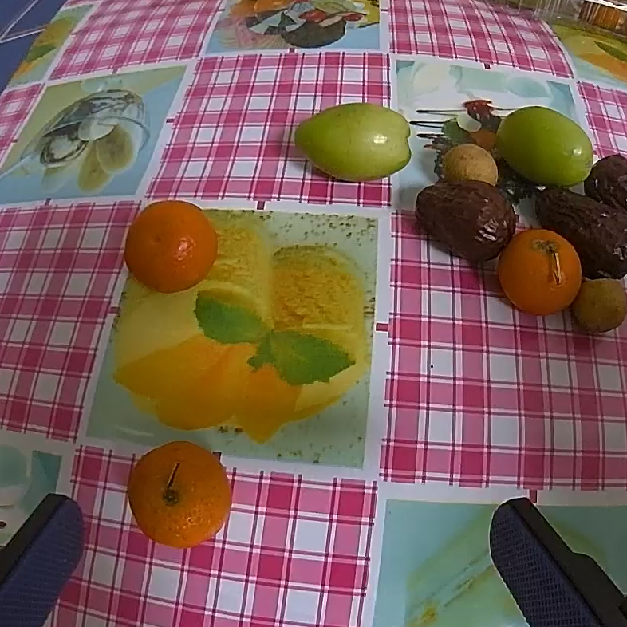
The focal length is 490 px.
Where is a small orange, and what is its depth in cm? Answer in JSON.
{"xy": [170, 248], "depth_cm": 18.8}
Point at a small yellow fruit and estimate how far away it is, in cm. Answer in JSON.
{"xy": [467, 161], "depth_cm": 20.1}
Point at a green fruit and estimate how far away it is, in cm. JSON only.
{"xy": [352, 139], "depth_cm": 19.9}
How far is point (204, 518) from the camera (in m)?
0.153
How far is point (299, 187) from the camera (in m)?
0.228
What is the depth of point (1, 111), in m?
0.292
